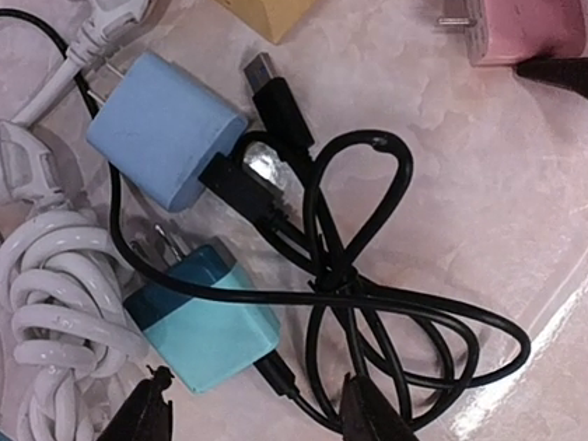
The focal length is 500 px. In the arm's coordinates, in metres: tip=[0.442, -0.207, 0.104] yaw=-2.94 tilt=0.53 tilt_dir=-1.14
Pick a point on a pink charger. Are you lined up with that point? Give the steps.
Pink charger: pixel (521, 13)
Where the gripper would land: (285, 297)
Gap right in the image ≈ 0.091 m
Gap up in the image ≈ 0.103 m
Image right, in the arm's axes = (cos(yaw), sin(yaw)) = (cos(-2.94), sin(-2.94)) = (-0.980, -0.200)
Image up, in the arm's axes = (-sin(yaw), cos(yaw)) = (0.200, -0.980)
Move = gap right × image right + gap up × image up = 0.091 × (-0.980, -0.200) + 0.103 × (0.200, -0.980) = (-0.069, -0.119) m
Target = tip + move = (0.442, -0.207) + (-0.069, -0.119) = (0.373, -0.326) m
Distance to move = √((-0.069)² + (-0.119)²) = 0.138 m
Lined up (within 0.02 m)? 0.138 ≥ 0.02, so no
